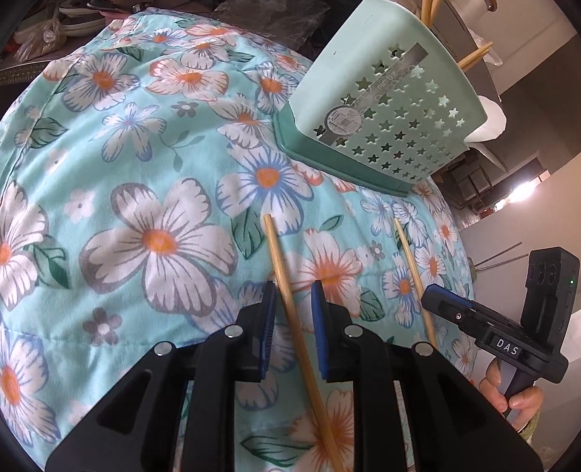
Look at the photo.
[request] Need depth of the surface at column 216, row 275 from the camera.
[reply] 10.4 centimetres
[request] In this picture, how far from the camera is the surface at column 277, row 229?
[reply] 13.4 centimetres
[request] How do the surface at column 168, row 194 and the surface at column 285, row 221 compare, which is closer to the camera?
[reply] the surface at column 168, row 194
